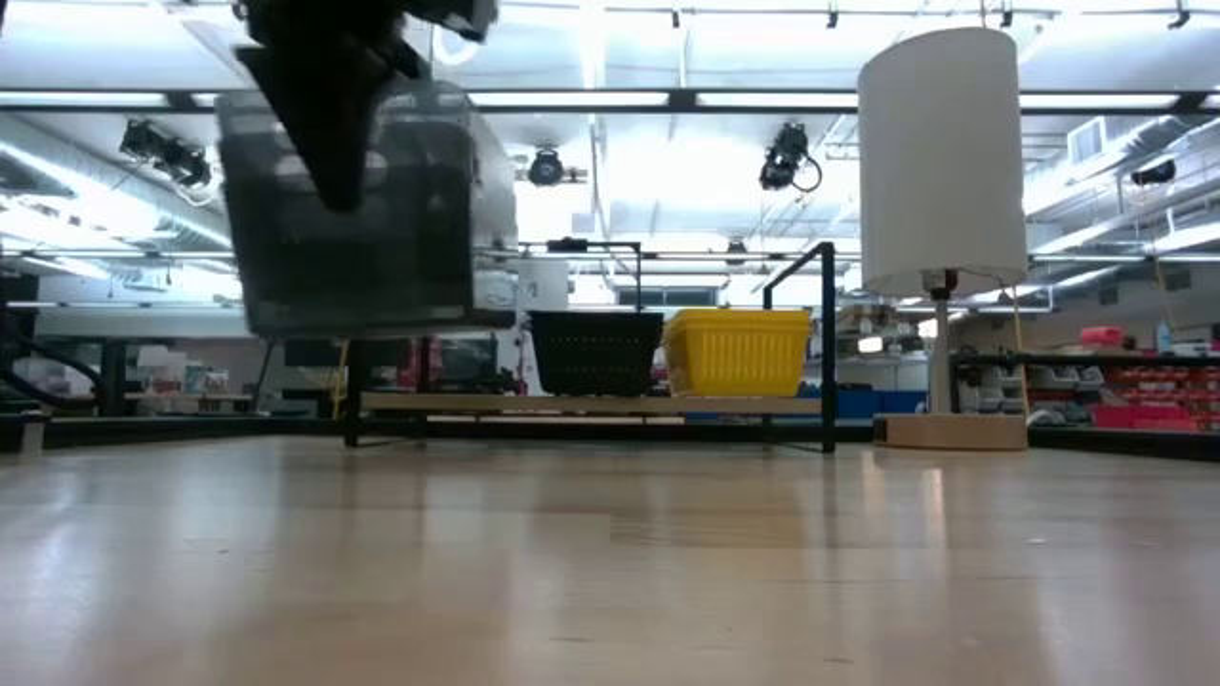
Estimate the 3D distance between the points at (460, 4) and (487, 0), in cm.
3.0
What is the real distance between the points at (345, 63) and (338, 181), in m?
0.056
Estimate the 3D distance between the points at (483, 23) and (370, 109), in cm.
7.4
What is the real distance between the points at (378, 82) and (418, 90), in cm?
8.0
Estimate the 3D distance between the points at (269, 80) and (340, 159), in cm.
4.4
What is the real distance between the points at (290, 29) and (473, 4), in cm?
8.2
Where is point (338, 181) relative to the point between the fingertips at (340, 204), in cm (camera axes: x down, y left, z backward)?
-0.9, -0.3, 1.0
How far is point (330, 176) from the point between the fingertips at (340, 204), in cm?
1.6
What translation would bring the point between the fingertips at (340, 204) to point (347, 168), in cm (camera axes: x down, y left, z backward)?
-1.6, -0.8, 1.0
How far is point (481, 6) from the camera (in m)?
0.305
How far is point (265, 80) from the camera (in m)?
0.290
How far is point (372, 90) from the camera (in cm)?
32.0
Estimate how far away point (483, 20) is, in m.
0.314
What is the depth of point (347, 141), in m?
0.308
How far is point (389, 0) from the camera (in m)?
0.320
